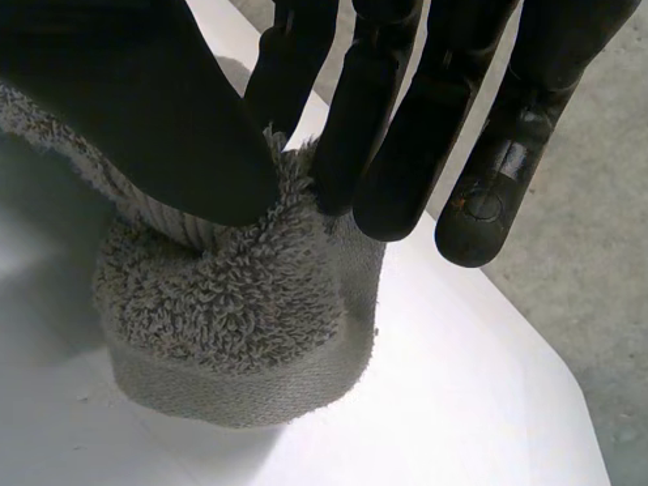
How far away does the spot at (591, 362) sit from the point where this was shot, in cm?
I'd say 65.4 centimeters.

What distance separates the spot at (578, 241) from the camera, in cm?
Estimated at 62.2 centimeters.

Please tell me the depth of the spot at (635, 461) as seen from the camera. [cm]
67.0 centimeters, roughly.

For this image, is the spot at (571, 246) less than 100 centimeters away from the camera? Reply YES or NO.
YES.

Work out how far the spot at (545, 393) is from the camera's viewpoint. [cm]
Roughly 49.8 centimeters from the viewpoint.

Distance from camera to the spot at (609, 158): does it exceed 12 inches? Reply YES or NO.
YES.

